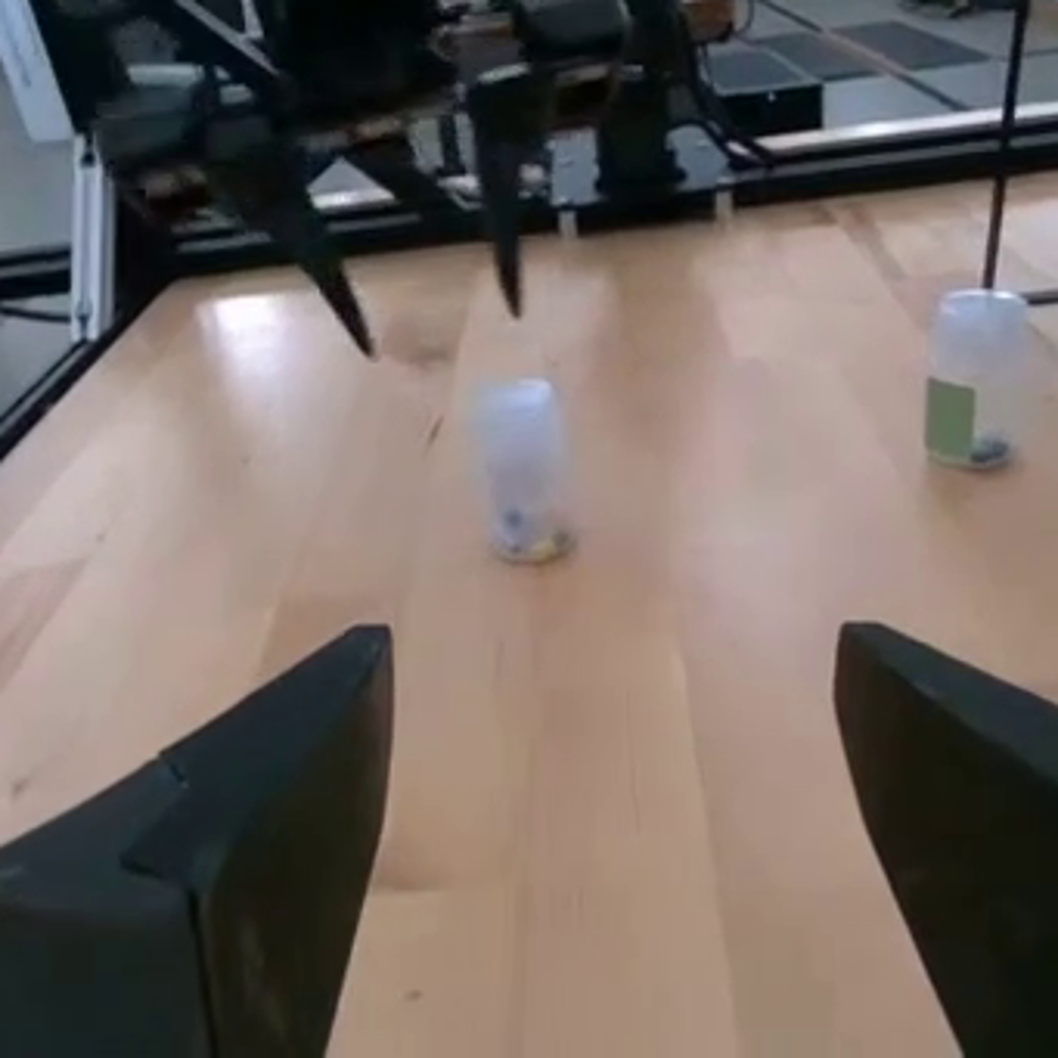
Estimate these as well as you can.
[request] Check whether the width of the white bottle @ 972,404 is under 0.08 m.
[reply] yes
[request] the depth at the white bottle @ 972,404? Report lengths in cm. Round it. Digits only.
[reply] 37
